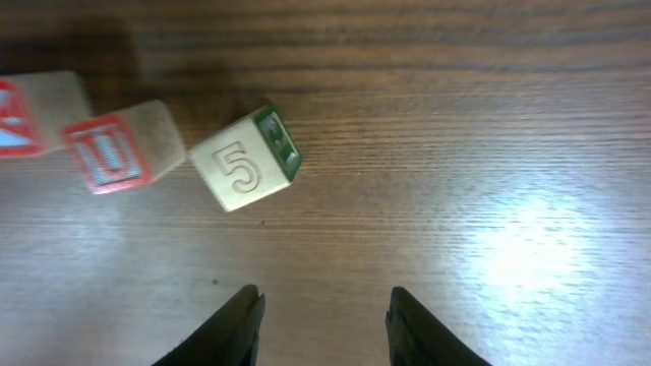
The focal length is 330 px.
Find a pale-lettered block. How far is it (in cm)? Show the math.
Location: (125, 145)
Endpoints: (114, 112), (139, 187)
Size in the image = sqrt((139 - 114)**2 + (187 - 112)**2) = 79 px
Real size ~ 3.1 cm
Distance = focal length * real size / size in the image = 330 * 3.1 / 79 = 12.9 cm
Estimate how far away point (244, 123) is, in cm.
12.6
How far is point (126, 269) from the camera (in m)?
0.203
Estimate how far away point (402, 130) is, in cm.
15.1
